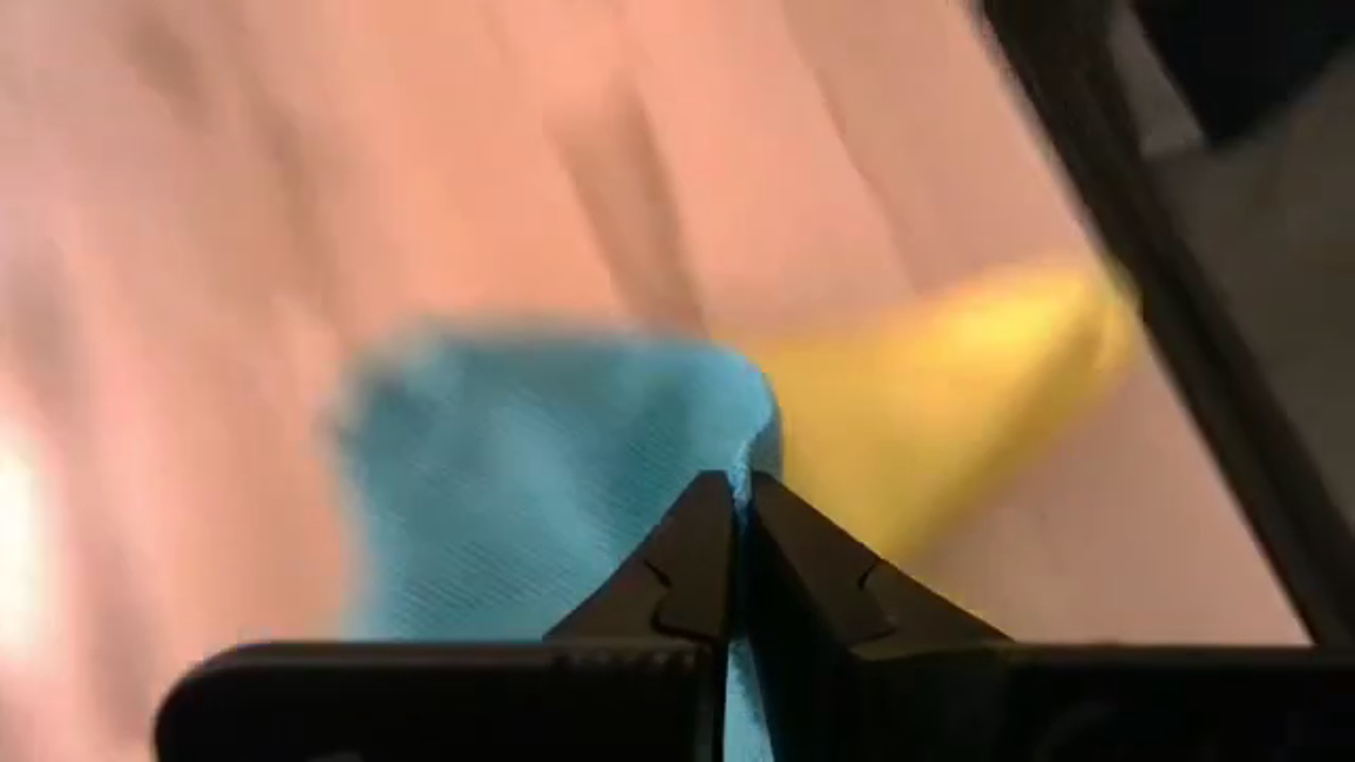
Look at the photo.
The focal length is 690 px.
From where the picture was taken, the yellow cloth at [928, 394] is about 17.0 centimetres away.
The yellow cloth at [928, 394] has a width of 5.3 centimetres.
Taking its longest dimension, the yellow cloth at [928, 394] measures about 9.1 centimetres.
